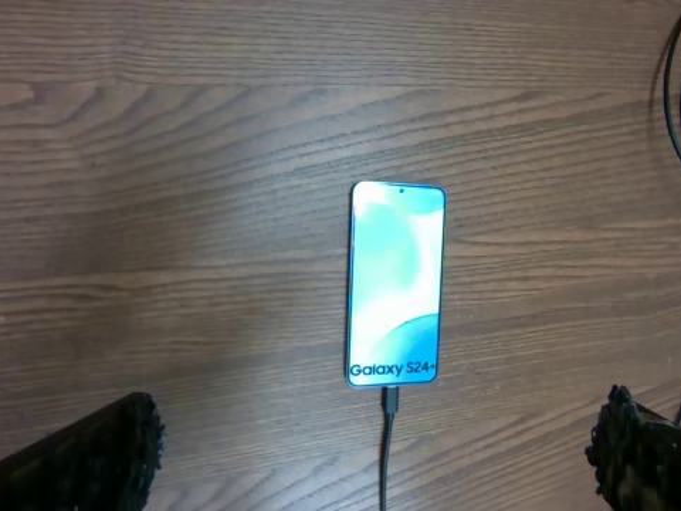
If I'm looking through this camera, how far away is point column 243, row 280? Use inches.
13.5
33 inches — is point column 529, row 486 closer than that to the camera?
yes
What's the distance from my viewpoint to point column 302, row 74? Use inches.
13.4
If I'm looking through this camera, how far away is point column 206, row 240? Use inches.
13.2
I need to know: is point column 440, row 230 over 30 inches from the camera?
no
